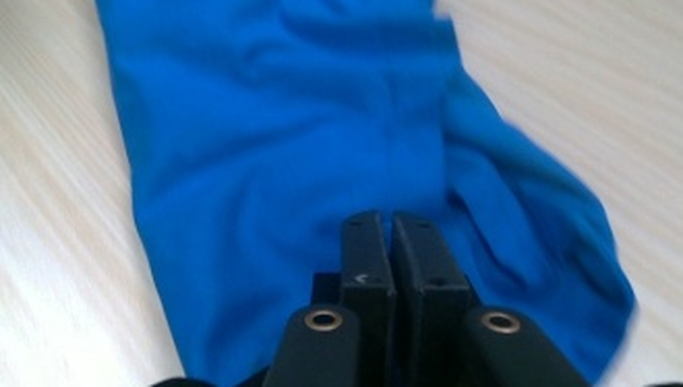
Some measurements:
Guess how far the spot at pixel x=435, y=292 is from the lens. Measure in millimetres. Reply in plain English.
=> Depth: 74 mm.
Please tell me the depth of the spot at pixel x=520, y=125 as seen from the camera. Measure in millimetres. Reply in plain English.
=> It's about 195 mm away.
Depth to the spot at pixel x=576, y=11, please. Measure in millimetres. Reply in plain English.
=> The spot at pixel x=576, y=11 sits about 245 mm away.
